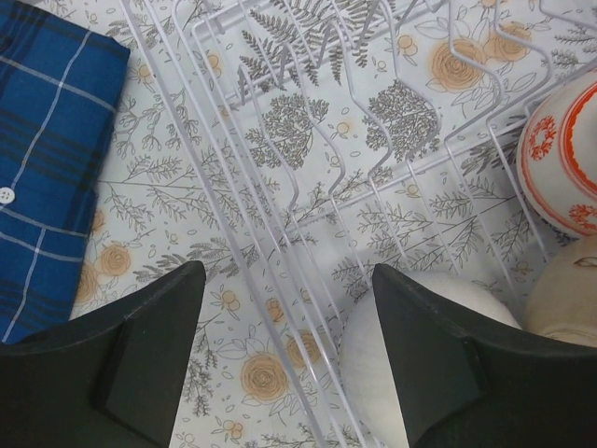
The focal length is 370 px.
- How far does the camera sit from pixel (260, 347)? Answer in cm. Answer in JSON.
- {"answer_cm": 29.8}
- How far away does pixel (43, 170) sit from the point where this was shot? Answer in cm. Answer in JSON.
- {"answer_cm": 28.0}
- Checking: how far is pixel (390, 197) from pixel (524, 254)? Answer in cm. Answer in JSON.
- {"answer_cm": 10.9}
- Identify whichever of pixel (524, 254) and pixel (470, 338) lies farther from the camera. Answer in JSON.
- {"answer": "pixel (524, 254)"}
